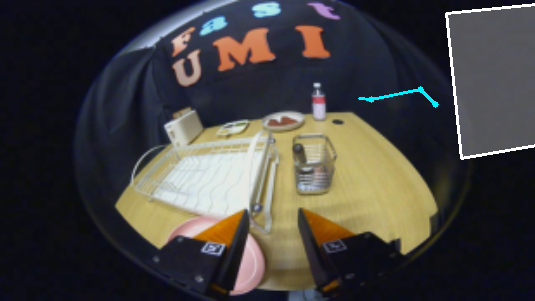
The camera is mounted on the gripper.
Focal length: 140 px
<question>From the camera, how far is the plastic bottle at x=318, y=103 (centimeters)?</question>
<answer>50.7 cm</answer>
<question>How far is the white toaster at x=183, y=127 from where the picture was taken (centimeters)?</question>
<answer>54.2 cm</answer>
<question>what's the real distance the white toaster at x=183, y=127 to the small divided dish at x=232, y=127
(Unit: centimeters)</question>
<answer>24.5 cm</answer>
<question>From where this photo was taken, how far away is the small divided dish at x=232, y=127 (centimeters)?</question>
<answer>62.5 cm</answer>
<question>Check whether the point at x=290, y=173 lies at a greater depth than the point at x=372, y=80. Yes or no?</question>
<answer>No</answer>
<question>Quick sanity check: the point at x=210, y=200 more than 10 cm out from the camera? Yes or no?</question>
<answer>Yes</answer>
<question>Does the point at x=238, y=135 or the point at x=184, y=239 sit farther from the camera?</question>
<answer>The point at x=238, y=135</answer>
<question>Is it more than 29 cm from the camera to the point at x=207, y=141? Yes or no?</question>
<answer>Yes</answer>
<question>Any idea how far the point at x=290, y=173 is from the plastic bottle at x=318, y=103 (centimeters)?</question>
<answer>39.0 cm</answer>
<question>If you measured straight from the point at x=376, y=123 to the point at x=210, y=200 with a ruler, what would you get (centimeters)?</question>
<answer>97.1 cm</answer>
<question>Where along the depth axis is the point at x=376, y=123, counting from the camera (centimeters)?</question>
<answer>66.8 cm</answer>
